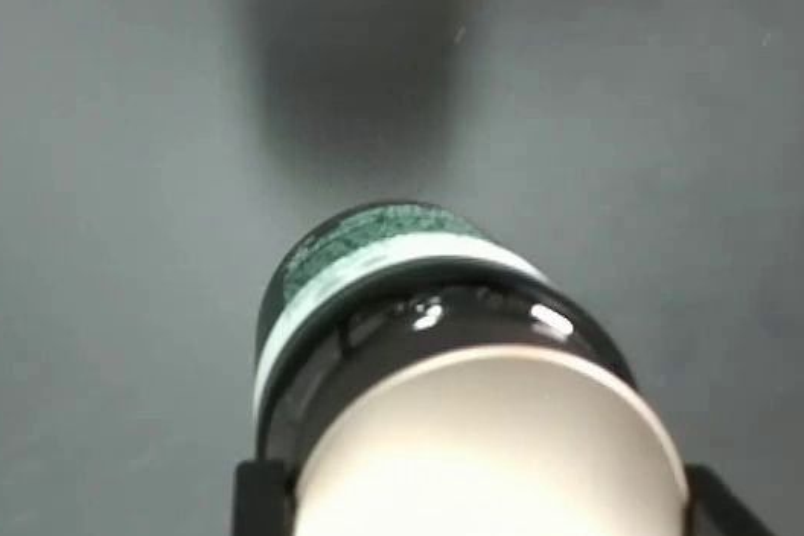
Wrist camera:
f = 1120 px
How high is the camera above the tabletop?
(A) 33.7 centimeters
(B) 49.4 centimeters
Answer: (A)
